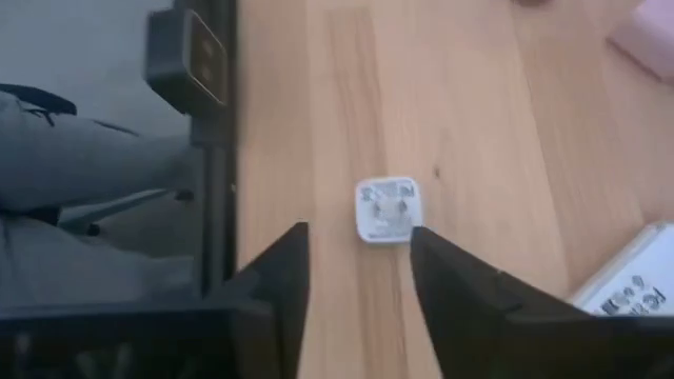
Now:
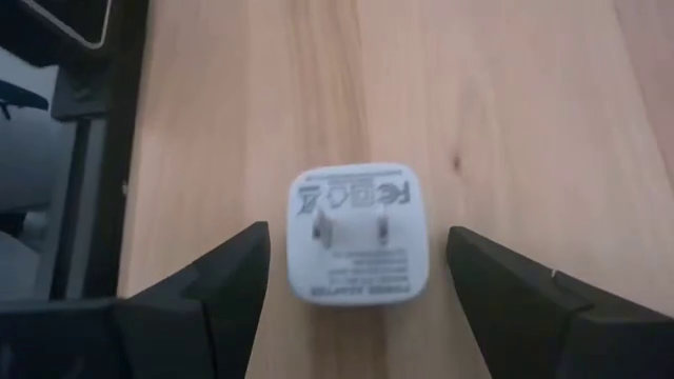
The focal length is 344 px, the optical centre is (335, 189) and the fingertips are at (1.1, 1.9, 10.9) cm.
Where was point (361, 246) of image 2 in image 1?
[391, 215]
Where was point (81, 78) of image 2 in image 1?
[208, 121]
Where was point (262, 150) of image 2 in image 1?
[323, 164]
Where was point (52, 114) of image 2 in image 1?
[190, 141]
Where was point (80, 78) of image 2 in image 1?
[207, 121]
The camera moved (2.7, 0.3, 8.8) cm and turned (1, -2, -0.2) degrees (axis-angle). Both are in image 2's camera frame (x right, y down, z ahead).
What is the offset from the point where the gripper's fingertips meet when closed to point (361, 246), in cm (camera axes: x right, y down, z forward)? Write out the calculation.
Match in image 1: (391, 215)
Lens distortion: small
Without the rotation = (391, 215) rotated by (-1, 2, 0.2) degrees = (403, 221)
Disparity in x = 403 - 361 = 42 px
Pixels from centre = 403 - 335 = 68 px
Depth = (focal length × move right - pixels from centre × move ahead) / disparity = (344 × 2.7 - 68 × 8.8) / 42 = (928.8 - 598.4) / 42 = 330.4 / 42 = 7.9 cm
Right of the camera = (x - centre x) × depth / focal length = (361 - 335) × 7.9 / 344 = 0.6 cm
Down from the camera = (y - centre y) × depth / focal length = (246 - 189) × 7.9 / 344 = 1.3 cm
From the fingertips = (right, down, depth) - fingertips = (0.6, 1.3, 7.9) - (1.1, 1.9, 10.9) = (-0.5, -0.6, -3.0) cm
Between the fingers? maybe
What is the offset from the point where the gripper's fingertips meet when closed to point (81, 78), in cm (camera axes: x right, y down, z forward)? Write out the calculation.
Match in image 1: (208, 121)
Lens distortion: small
Without the rotation = (208, 121) rotated by (-1, 2, 0.2) degrees = (222, 128)
Disparity in x = 222 - 81 = 141 px
Pixels from centre = 222 - 335 = -113 px
Depth = (focal length × move right - pixels from centre × move ahead) / disparity = (344 × 2.7 - (-113) × 8.8) / 141 = (928.8 - (-994.4)) / 141 = 1923.2 / 141 = 13.6 cm
Right of the camera ≈ -10.2 cm
Down from the camera ≈ -4.4 cm
From the fingertips = (right, down, depth) - fingertips = (-10.2, -4.4, 13.6) - (1.1, 1.9, 10.9) = (-11.3, -6.3, 2.7) cm
Between the fingers? no
